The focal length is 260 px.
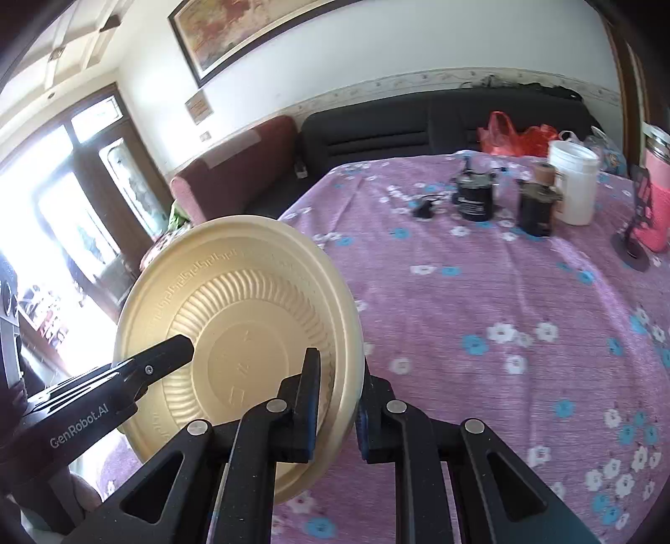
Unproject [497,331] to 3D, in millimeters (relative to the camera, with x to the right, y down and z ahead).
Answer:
(153, 39, 198)

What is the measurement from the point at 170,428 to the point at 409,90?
1.732 m

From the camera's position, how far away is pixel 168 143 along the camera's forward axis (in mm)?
2184

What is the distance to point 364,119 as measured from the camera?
4.016 ft

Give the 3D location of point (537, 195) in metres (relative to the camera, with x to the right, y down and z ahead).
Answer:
(0.258, -0.116, 0.229)

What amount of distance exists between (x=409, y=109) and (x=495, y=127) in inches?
21.82

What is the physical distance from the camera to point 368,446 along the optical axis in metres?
0.063

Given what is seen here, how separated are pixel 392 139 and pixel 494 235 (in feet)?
3.911

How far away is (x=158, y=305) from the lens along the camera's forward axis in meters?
0.138

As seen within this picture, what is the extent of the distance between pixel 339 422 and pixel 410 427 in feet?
0.079

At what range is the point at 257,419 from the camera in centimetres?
6.9

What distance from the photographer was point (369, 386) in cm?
8.7

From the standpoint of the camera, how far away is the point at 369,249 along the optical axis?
346 mm

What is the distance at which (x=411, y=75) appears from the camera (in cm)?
107.1

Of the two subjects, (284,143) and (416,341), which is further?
(284,143)

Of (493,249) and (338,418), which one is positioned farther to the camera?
(493,249)

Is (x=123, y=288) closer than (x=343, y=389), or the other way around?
(x=343, y=389)
